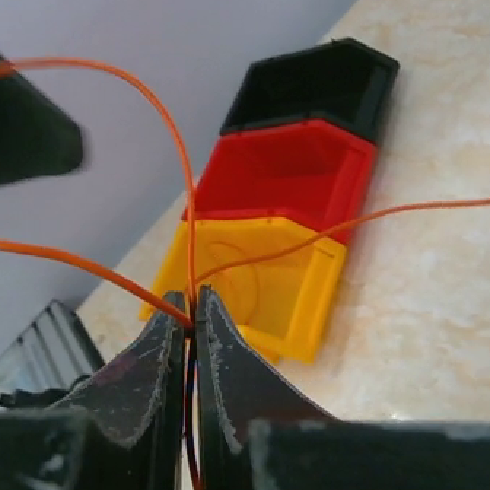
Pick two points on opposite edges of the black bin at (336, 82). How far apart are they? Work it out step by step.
Real span ≈ 18.0 cm
Edge pixels: (242, 83), (389, 92)
Apparent span = √((389 - 242)² + (92 - 83)²) = 147 px
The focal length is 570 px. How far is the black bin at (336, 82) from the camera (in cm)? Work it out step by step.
Distance = focal length × real span / apparent span = 570 × 18.0 / 147 = 69.8 cm
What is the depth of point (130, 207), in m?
0.83
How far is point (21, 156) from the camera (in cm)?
17.1
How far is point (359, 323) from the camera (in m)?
0.52
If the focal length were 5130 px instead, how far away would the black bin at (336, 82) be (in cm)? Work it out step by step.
Distance = focal length × real span / apparent span = 5130 × 18.0 / 147 = 628.2 cm
